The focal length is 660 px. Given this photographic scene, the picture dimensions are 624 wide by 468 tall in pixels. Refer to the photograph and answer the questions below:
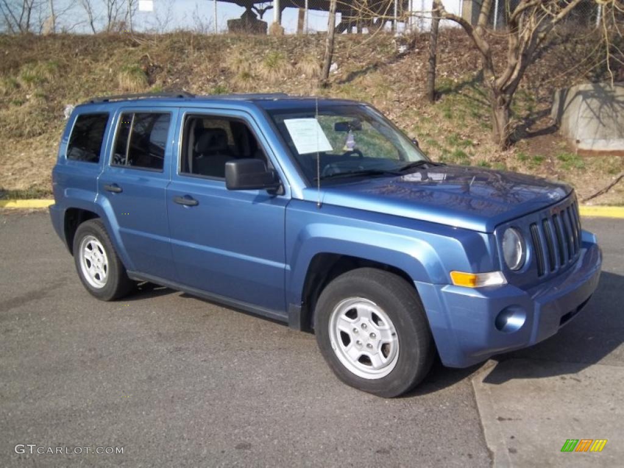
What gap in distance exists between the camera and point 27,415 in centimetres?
408

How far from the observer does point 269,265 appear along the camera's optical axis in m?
4.50

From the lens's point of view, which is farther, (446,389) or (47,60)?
(47,60)

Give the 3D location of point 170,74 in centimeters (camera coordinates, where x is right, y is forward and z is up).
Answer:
(-360, 1672, 407)

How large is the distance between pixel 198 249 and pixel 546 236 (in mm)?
2476

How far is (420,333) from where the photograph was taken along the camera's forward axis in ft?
12.6

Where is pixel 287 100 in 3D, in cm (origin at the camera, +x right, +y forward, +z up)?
(-19, 505, 103)

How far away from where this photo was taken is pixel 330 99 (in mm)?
5324

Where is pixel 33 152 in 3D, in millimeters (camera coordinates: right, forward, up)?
(-6020, 14148, 1757)

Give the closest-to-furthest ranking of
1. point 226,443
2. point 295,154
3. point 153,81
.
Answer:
point 226,443 < point 295,154 < point 153,81

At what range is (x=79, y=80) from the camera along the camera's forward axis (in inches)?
653

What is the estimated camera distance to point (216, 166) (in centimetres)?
499

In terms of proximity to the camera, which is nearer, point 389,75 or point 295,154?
point 295,154

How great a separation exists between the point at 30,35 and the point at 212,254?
15.7 m

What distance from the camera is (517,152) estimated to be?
1268cm

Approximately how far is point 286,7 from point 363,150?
52.4 ft

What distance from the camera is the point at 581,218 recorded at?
9.71 meters

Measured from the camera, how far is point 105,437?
3783mm

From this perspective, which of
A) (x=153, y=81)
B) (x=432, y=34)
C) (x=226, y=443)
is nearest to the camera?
(x=226, y=443)

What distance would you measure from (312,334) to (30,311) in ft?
8.96

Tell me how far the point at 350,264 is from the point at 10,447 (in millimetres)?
2300

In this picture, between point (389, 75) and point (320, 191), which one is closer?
point (320, 191)

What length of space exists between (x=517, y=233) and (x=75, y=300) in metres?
4.33
